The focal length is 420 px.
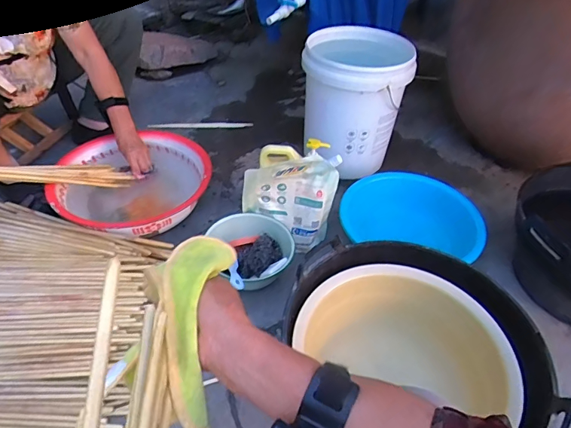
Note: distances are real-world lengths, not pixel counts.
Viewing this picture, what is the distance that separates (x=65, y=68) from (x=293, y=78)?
2.643 ft

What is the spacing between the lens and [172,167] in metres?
1.14

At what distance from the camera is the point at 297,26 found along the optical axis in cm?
149.7

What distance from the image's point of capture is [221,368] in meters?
0.35

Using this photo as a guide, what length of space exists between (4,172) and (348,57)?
883 millimetres

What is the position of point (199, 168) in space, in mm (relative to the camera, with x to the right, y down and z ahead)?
(-230, -122, 1119)

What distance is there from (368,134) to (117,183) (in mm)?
659

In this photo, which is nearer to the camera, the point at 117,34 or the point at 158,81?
the point at 117,34

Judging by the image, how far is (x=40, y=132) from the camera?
48.71 inches

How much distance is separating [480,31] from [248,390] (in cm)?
111.9

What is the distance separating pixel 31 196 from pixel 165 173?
12.72 inches

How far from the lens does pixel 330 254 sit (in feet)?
2.56

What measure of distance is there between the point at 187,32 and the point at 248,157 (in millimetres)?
904

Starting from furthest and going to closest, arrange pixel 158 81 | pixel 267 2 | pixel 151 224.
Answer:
pixel 158 81 → pixel 267 2 → pixel 151 224

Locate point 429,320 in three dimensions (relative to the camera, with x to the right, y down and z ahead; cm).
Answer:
(26.6, 19.8, 77.9)

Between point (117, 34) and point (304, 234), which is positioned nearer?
point (304, 234)

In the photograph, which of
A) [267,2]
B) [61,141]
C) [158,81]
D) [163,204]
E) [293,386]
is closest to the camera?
[293,386]

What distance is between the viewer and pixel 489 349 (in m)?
0.71

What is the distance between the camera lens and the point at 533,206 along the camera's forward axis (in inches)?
42.45

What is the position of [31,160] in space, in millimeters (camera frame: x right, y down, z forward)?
(-708, -150, 1168)

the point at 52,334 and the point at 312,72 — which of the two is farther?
the point at 312,72

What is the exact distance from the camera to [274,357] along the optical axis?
0.34m

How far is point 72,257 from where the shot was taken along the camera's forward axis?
2.989 ft
